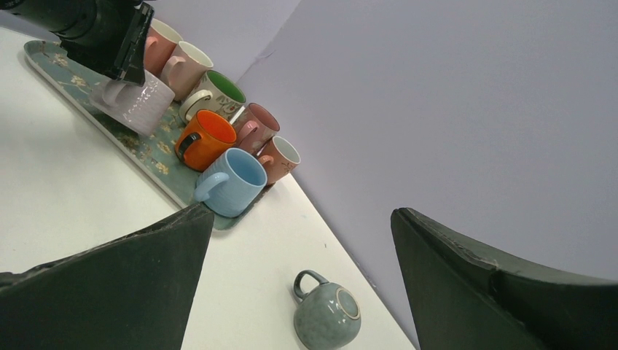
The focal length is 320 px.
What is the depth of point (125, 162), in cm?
48.8
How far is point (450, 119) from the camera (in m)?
0.680
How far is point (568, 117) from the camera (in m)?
0.572
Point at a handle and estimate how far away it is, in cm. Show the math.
Location: (219, 176)
Edges: (196, 199), (223, 172)
Apparent span = √((223 - 196)² + (199 - 172)²) = 38 px
Actual span ≈ 6.2 cm
Distance from the camera = focal length × actual span / apparent span = 320 × 6.2 / 38 = 52.2 cm
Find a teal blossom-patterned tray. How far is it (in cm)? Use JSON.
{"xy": [71, 78], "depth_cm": 52.5}
